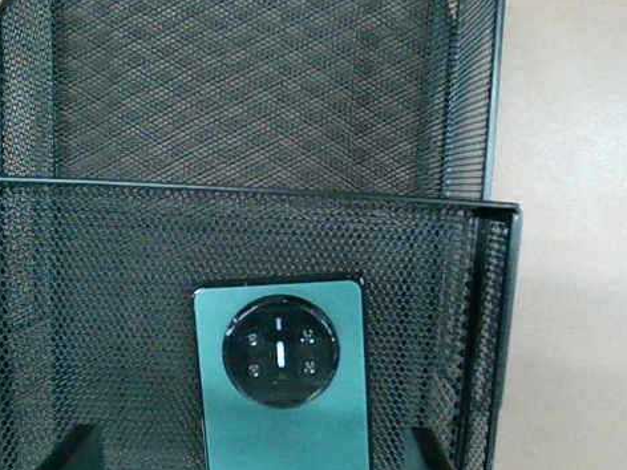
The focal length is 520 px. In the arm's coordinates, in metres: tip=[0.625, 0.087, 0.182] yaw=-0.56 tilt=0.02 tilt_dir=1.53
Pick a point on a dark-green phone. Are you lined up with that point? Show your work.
Dark-green phone: pixel (283, 437)
Spot straight below the gripper: (266, 388)
Offset right in the image ≈ 0.007 m
Offset up in the image ≈ -0.022 m
Image right, in the arm's axes = (cos(yaw), sin(yaw)) = (cos(-0.56), sin(-0.56)) = (0.847, -0.531)
Image up, in the arm's axes = (-sin(yaw), cos(yaw)) = (0.531, 0.847)
Move = offset right · image right + offset up · image up = 0.007 · (0.847, -0.531) + (-0.022) · (0.531, 0.847) = (-0.006, -0.022) m
Goal = tip + move = (0.625, 0.087) + (-0.006, -0.022) = (0.619, 0.065) m
Distance to move = √((-0.006)² + (-0.022)²) = 0.023 m
Lined up (within 0.02 m)? 0.023 ≥ 0.02, so no
